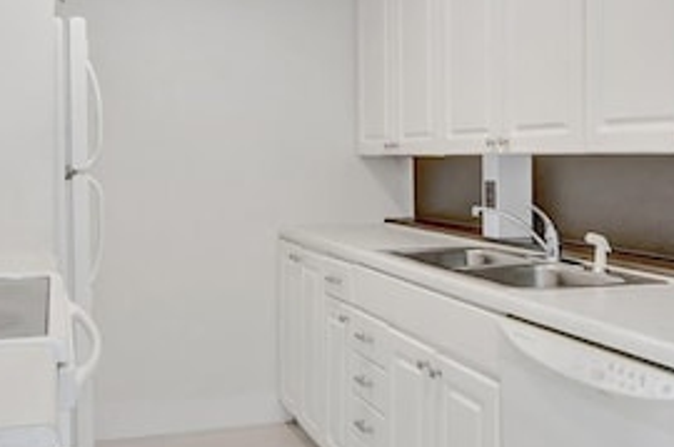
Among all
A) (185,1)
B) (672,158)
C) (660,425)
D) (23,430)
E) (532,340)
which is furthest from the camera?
(185,1)

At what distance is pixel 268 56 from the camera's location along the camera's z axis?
375 centimetres

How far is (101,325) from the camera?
358cm

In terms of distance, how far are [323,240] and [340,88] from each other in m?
0.99

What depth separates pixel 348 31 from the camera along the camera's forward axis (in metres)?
3.89

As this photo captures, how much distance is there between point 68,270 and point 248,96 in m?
1.36

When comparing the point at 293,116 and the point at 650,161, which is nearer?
the point at 650,161

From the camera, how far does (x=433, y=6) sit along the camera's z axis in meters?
3.11

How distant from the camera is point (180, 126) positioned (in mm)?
3635

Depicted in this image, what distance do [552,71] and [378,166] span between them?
169cm

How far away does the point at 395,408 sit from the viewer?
8.38 feet

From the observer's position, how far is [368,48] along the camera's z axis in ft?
12.3

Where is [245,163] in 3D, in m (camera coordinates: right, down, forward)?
(-0.45, -0.30, 3.77)

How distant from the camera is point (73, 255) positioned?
2.76 meters

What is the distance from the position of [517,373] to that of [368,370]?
958 millimetres

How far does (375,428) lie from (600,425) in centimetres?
120

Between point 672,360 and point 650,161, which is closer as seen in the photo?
point 672,360

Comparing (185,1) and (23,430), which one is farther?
(185,1)

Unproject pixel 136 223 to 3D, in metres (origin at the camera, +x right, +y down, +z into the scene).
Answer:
(-0.94, -0.01, 3.60)

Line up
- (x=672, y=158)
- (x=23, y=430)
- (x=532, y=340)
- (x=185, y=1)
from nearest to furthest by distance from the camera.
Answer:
(x=23, y=430), (x=532, y=340), (x=672, y=158), (x=185, y=1)

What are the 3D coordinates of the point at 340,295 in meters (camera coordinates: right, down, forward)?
(0.01, 0.27, 3.03)

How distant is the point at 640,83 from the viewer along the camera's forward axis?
2.04m

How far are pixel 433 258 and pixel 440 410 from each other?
75 centimetres
